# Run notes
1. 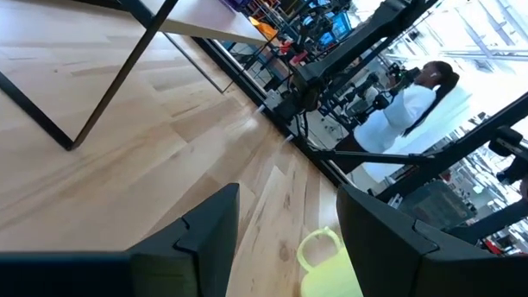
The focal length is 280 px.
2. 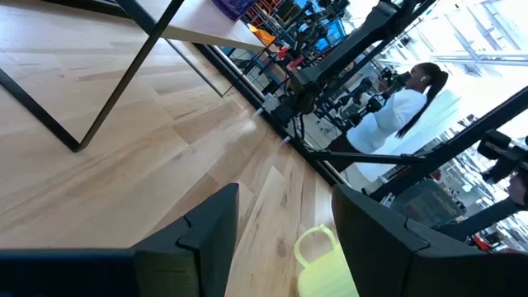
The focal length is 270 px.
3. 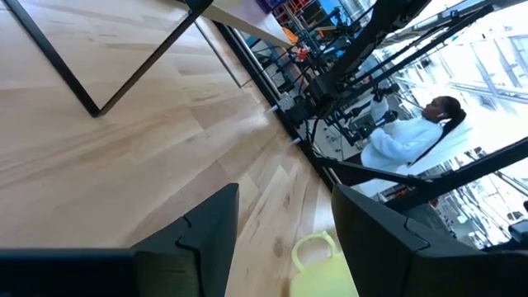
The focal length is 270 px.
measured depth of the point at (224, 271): 0.082 meters
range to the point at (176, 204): 0.267 meters
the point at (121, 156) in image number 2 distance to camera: 0.282 meters
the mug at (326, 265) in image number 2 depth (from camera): 0.327 meters
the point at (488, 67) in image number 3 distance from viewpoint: 3.358 meters
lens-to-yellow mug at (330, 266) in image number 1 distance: 0.326 meters
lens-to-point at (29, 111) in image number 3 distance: 0.197 meters
